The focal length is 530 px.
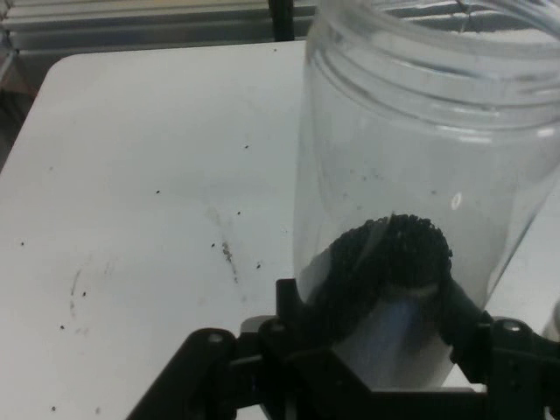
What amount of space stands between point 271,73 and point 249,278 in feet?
0.82

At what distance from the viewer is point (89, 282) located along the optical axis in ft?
1.31

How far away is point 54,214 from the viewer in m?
0.45

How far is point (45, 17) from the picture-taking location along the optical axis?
73.2cm

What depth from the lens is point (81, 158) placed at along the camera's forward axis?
489mm

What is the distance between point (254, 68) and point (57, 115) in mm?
203

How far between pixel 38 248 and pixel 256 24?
0.44 meters

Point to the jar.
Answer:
(420, 149)

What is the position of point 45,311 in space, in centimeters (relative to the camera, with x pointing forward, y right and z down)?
(38.7, -17.0, 7.4)

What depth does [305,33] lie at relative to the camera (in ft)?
2.32

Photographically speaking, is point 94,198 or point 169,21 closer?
point 94,198

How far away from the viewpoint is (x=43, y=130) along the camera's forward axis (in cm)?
51.8

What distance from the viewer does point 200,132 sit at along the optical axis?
0.50 meters

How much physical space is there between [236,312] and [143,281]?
3.07 inches

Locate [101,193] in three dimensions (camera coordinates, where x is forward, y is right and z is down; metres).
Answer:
(0.458, -0.153, -0.014)

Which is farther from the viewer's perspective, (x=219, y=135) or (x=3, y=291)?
(x=219, y=135)

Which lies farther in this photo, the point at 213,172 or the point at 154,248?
the point at 213,172

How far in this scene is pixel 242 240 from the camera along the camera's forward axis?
0.41 m
